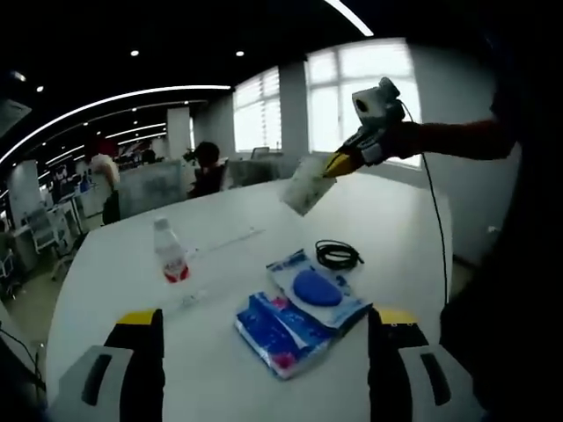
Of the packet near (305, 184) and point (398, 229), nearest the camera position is the packet near (305, 184).
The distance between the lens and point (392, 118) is 21.3 cm.
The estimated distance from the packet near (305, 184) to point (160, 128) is 687.8 cm.
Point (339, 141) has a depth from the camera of 254.1 cm.
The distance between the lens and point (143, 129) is 456.1 cm.
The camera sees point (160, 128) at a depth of 494.9 cm.
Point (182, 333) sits 26.2 cm from the camera.
